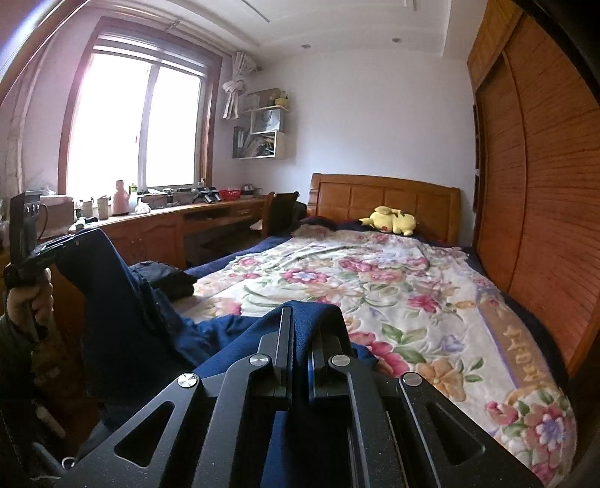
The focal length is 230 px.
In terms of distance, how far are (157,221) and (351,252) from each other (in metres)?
1.16

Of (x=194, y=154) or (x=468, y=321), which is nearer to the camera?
(x=468, y=321)

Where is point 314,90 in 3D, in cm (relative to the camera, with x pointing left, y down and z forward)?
(-16.6, -164.0, 187.4)

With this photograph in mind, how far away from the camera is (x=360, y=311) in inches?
27.56

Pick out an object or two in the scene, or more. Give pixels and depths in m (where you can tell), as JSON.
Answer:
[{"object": "floral bedspread", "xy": [394, 285], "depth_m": 0.884}, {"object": "blue jacket", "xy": [143, 323]}, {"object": "long desk", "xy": [180, 221], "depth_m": 1.327}]

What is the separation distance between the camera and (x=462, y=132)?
1429mm

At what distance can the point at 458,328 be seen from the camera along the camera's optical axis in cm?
55.8

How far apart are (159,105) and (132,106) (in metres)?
0.27

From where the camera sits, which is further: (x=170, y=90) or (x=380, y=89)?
(x=380, y=89)

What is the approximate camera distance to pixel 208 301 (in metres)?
0.72

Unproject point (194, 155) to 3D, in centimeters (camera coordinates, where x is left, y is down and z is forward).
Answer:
(96.1, -92.8, 184.3)

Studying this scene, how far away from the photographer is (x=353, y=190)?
192.9 centimetres

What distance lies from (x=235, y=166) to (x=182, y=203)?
2.862 feet

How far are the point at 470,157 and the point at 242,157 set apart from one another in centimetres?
218.2

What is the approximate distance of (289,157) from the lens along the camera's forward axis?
2.17 metres

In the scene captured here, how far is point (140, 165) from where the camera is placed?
4.501ft

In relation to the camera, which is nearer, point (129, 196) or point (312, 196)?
point (129, 196)

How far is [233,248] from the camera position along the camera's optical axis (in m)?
1.55
